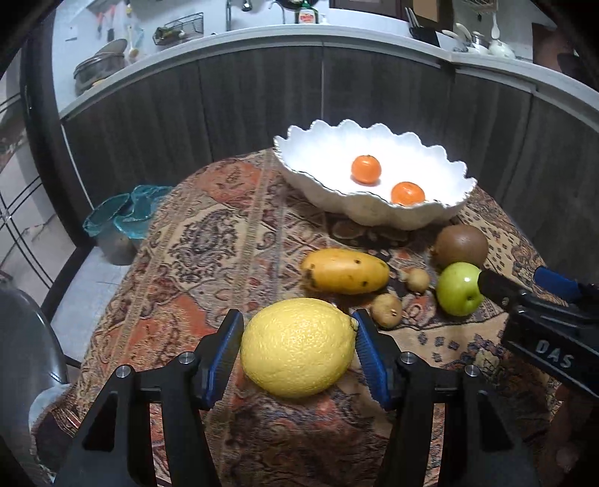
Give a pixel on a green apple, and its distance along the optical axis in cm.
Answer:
[458,288], 15.0 cm

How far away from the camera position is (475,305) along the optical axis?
149mm

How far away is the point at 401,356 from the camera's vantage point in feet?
0.234

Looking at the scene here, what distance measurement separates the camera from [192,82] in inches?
21.62

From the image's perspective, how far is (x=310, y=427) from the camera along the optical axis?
11.6 cm

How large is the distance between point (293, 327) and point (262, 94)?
0.745 meters

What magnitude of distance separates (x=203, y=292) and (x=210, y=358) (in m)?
0.131

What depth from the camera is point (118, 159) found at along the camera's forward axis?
0.724 m

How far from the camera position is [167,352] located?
0.149 meters

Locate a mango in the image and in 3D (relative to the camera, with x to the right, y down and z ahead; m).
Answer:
(344,271), at (0.034, 0.012, 0.165)

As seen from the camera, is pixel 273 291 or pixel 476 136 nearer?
pixel 273 291

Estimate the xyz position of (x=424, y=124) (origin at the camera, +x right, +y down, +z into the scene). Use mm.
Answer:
(447, -455, 625)

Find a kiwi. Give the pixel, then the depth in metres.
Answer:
[460,245], 0.177 metres

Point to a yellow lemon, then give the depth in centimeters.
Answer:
[297, 346], 9.1 centimeters

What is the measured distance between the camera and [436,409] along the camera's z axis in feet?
0.381

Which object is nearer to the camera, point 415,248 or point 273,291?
point 273,291

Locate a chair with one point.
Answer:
[26,337]

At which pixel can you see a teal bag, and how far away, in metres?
(124, 217), 0.728 metres

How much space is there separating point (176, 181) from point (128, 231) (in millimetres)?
284

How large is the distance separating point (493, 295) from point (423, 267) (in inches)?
4.25

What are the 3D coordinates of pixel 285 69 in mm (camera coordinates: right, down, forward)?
(-37, -567, 537)

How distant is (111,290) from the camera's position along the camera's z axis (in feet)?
2.582
